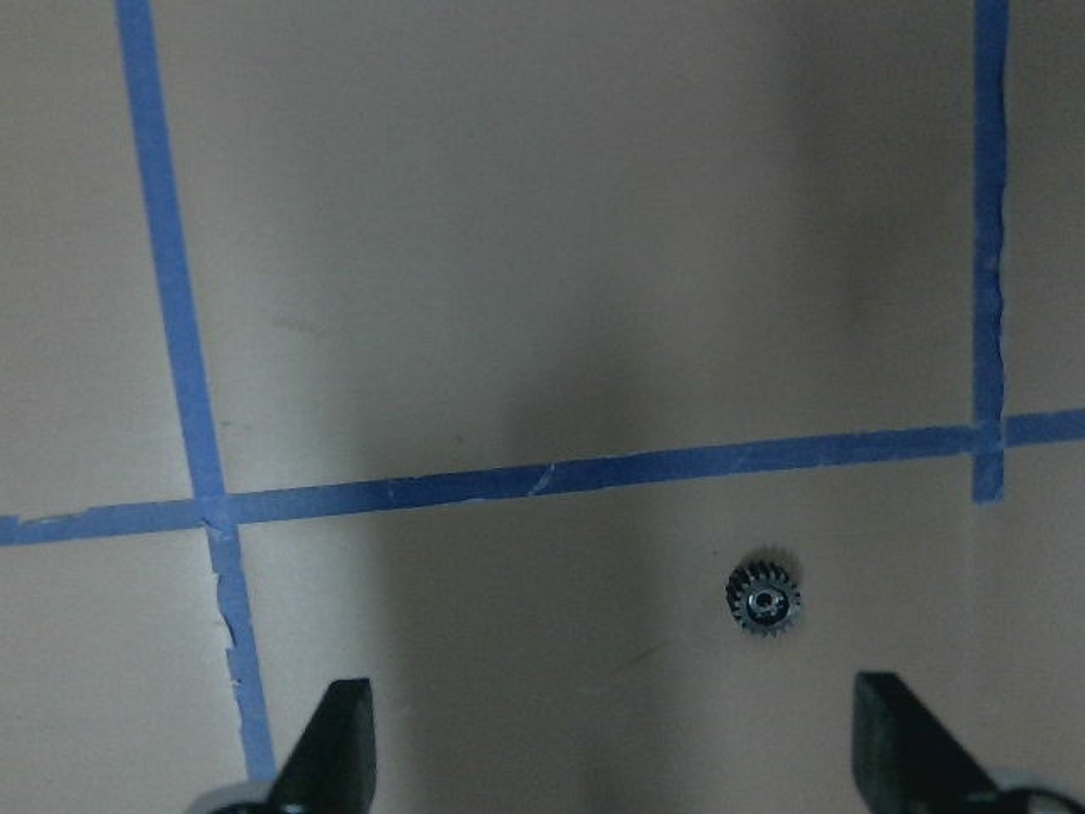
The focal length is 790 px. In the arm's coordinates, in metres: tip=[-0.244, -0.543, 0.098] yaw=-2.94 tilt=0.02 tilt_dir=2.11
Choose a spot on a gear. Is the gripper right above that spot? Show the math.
Gear: at (763, 594)
Spot straight below the gripper: (586, 552)
Gap right in the picture ≈ 0.056 m
Gap up in the picture ≈ -0.015 m
Picture right, in the arm's axes = (cos(yaw), sin(yaw)) = (cos(-2.94), sin(-2.94)) = (-0.980, -0.200)
Picture up, in the arm's axes = (-sin(yaw), cos(yaw)) = (0.200, -0.980)
Move = gap right × picture right + gap up × picture up = 0.056 × (-0.980, -0.200) + (-0.015) × (0.200, -0.980) = (-0.058, 0.003) m
New position = tip + move = (-0.244, -0.543) + (-0.058, 0.003) = (-0.302, -0.540) m
Length of the move = √((-0.058)² + 0.003²) = 0.058 m
Lined up (within 0.02 m)? 0.058 ≥ 0.02, so no
